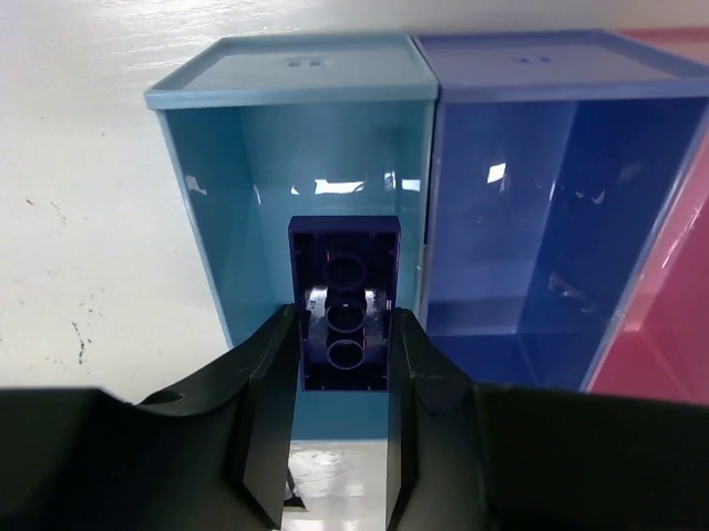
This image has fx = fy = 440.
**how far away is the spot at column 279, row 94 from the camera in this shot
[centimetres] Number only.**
10.9

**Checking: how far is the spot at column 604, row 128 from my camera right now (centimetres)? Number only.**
16.2

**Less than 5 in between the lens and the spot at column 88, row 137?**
No

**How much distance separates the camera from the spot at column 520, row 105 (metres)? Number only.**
0.180

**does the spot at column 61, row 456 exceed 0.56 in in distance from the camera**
Yes

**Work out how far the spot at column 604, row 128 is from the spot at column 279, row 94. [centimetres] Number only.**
12.5

